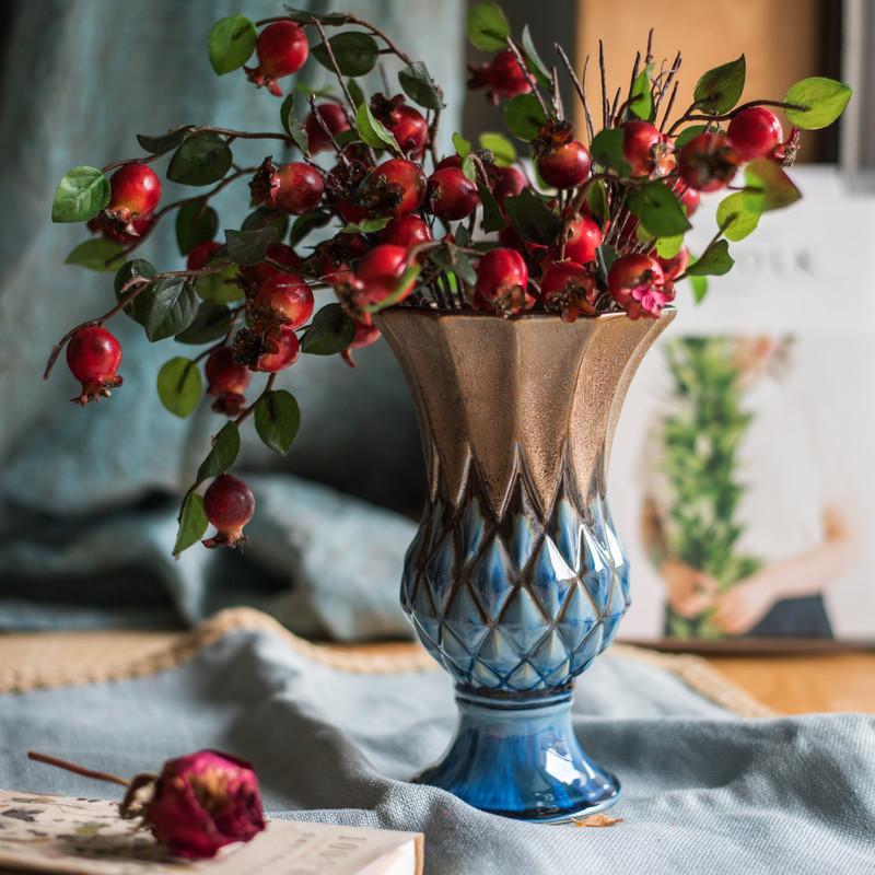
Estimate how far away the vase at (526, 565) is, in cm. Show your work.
Endpoints: (526, 316), (519, 818)
True span ≈ 23.6 cm
Span in pixels = √((526 - 519)² + (818 - 316)²) = 502 px
Focal length ≈ 2000 px
Depth = focal length × true span / span in pixels = 2000 × 23.6 / 502 = 94.0 cm
